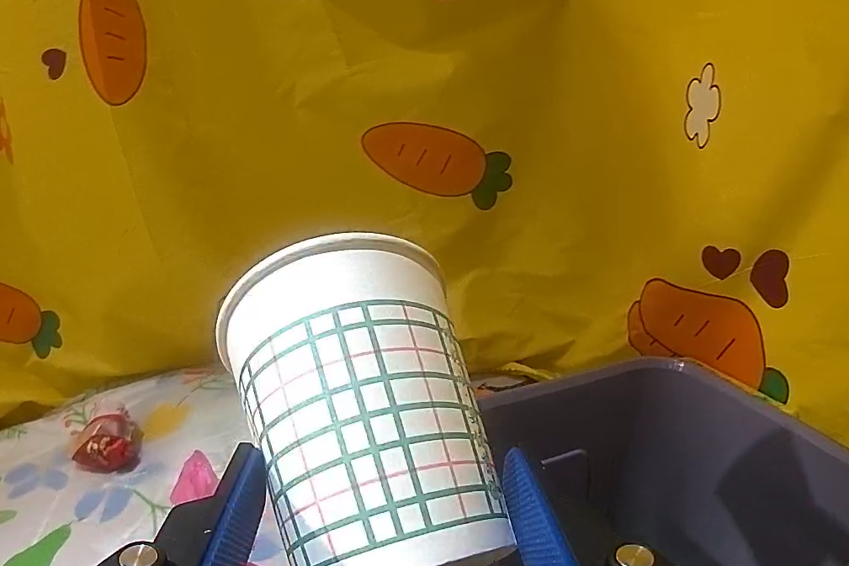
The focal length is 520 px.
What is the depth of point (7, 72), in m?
0.379
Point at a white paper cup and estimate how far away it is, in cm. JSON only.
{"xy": [361, 421], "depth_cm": 10.4}
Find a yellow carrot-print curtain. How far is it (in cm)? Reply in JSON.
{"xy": [303, 34], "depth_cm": 48.7}
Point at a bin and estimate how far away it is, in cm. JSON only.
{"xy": [724, 454], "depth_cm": 30.0}
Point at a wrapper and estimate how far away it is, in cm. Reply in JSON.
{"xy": [104, 441], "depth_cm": 43.7}
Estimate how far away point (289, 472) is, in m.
0.106
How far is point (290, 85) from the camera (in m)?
0.509
